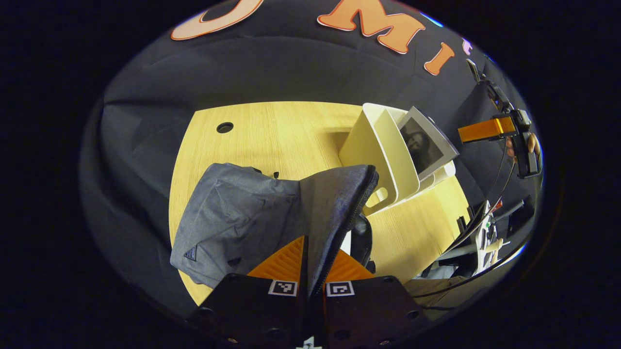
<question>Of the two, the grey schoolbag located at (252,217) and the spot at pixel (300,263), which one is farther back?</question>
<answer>grey schoolbag located at (252,217)</answer>
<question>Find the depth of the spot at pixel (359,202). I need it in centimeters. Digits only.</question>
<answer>10.6</answer>
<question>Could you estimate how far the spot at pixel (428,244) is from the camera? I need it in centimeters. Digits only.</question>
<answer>36.1</answer>
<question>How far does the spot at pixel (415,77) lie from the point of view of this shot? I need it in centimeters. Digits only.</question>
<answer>39.0</answer>
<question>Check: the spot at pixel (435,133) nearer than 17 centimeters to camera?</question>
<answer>nope</answer>
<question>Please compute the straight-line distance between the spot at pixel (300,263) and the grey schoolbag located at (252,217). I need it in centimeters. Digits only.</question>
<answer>22.7</answer>
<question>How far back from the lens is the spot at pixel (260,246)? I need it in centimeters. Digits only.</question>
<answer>26.5</answer>
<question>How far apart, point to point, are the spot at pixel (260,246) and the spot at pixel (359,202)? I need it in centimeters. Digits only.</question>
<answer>24.7</answer>
